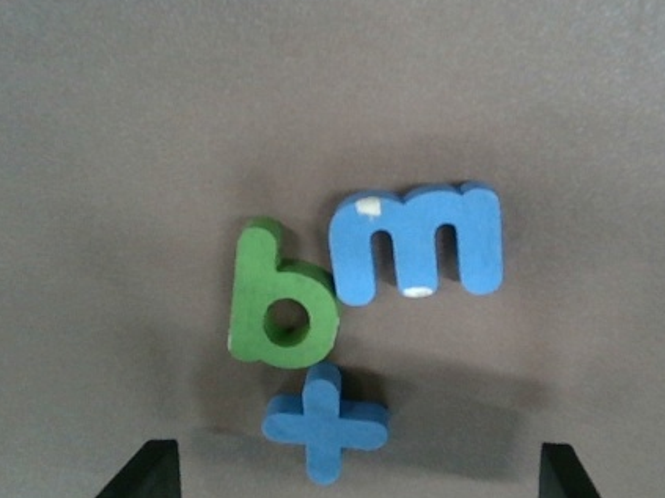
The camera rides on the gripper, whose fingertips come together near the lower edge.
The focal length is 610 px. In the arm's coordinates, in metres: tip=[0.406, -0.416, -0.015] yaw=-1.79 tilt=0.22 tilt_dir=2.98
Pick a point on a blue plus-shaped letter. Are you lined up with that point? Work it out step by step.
Blue plus-shaped letter: pixel (326, 423)
Going straight down, the gripper lands at: (359, 477)
Error right in the picture ≈ -0.007 m
Error up in the picture ≈ 0.025 m
Picture right, in the arm's axes = (cos(yaw), sin(yaw)) = (cos(-1.79), sin(-1.79)) = (-0.217, -0.976)
Picture up, in the arm's axes = (-sin(yaw), cos(yaw)) = (0.976, -0.217)
Move = error right · picture right + error up · picture up = -0.007 · (-0.217, -0.976) + 0.025 · (0.976, -0.217) = (0.026, 0.001) m
Target = tip + move = (0.406, -0.416) + (0.026, 0.001) = (0.432, -0.415) m
Distance to move = √(0.026² + 0.001²) = 0.026 m
Lined up (within 0.02 m)? 0.026 ≥ 0.02, so no
